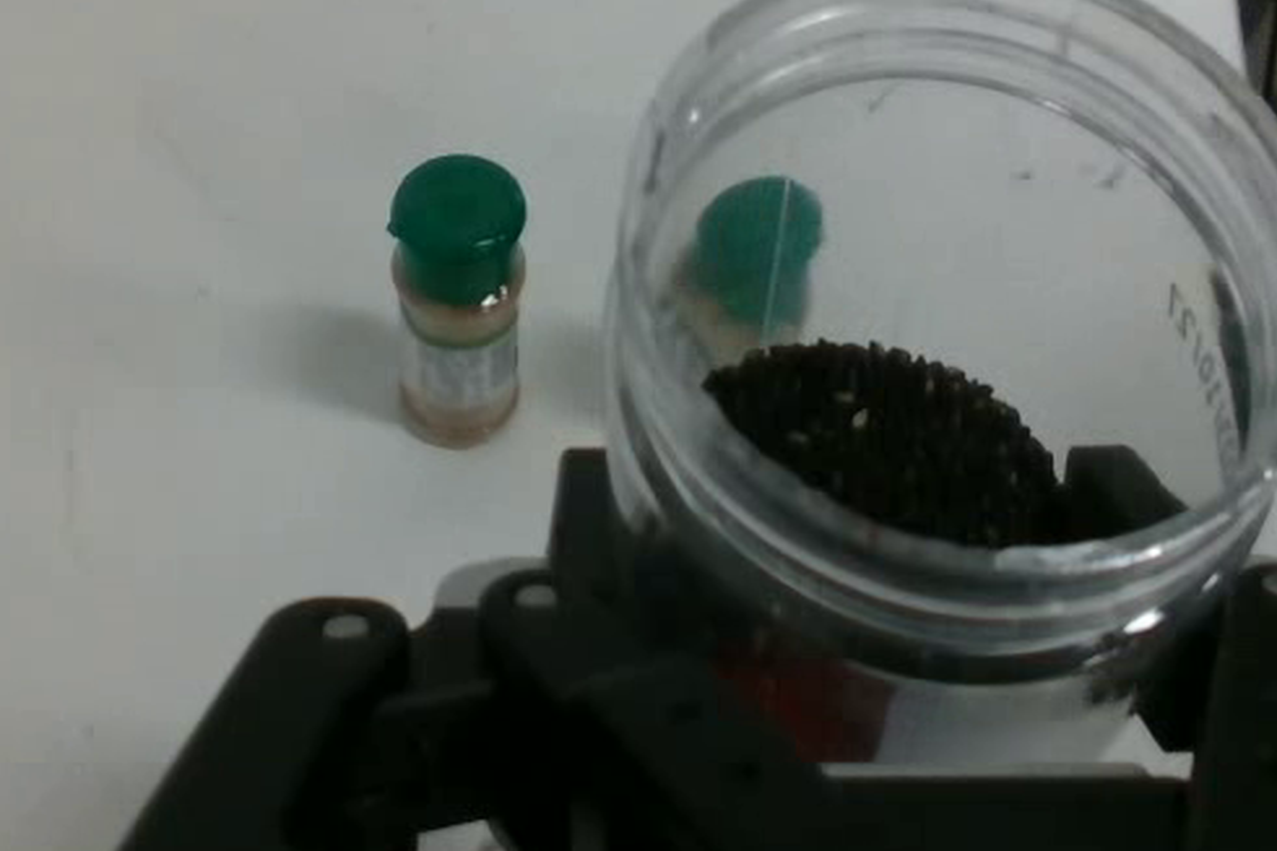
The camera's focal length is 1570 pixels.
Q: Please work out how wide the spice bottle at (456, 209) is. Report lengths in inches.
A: Roughly 1.3in.
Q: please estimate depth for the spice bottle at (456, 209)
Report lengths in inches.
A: That's 16.5in.
